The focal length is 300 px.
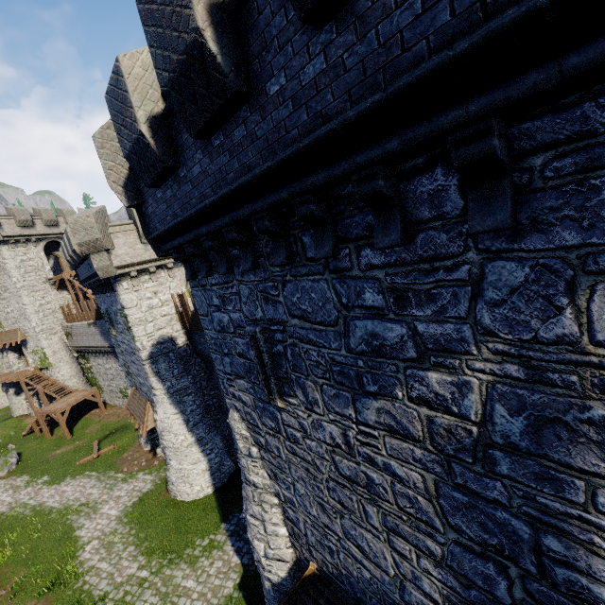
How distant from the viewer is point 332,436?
5.58 m

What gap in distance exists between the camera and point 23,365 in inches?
1422

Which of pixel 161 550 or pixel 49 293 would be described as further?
pixel 49 293

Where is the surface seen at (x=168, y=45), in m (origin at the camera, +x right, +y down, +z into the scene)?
(-1.67, -3.20, 3.77)

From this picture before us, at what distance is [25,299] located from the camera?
32.1 meters

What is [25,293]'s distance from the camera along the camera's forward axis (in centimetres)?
3209

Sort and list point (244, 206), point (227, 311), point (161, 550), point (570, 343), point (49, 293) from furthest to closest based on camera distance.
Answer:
point (49, 293) > point (161, 550) > point (227, 311) > point (244, 206) > point (570, 343)

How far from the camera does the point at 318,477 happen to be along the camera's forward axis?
6.45m

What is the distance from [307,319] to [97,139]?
7.02 m

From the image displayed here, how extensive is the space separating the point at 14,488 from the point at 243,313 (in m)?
31.0

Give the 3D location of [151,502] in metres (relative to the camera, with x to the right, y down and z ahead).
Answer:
(-9.42, 12.49, 18.89)

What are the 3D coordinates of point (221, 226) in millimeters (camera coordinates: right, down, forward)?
(-1433, -1349, 5363)

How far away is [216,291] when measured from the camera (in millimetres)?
7320

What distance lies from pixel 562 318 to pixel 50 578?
79.3 feet

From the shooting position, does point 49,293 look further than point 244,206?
Yes

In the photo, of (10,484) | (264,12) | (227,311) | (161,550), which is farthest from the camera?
(10,484)

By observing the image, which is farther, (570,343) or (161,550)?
(161,550)

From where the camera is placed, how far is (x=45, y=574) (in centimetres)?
1568

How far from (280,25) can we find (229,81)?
2.57 feet

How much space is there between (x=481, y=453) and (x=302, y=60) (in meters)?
4.66

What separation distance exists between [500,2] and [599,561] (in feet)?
15.6

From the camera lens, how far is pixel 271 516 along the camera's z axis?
874 centimetres

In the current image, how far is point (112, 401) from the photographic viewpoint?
1363 inches
